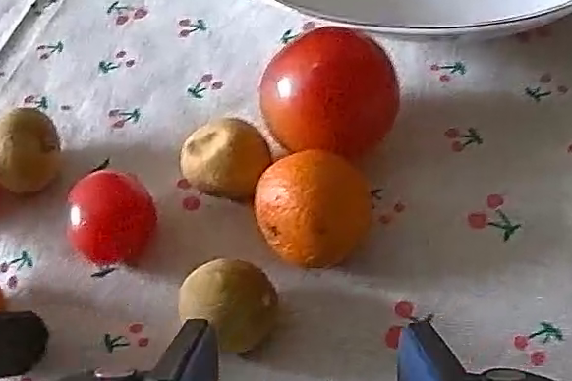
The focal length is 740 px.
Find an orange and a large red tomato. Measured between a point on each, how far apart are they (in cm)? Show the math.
Orange: pixel (313, 198), depth ≈ 19.3 cm
Large red tomato: pixel (329, 92), depth ≈ 20.5 cm
Difference across the image ≈ 3.0 cm
Depth difference = 20.5 - 19.3 = 1.2 cm
Distance = √(difference across the image² + depth difference²) = √(3.0² + 1.2²) = 3.2 cm
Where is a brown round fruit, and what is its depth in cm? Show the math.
Location: (226, 154)
Edge pixels: (205, 193), (244, 121)
Size in the image = √((244 - 205)² + (193 - 121)²) = 82 px
Physical size ≈ 2.5 cm
Distance = focal length · physical size / size in the image = 740 · 2.5 / 82 = 22.6 cm
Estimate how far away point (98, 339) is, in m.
0.204
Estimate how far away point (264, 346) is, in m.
0.197
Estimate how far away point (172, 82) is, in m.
0.266
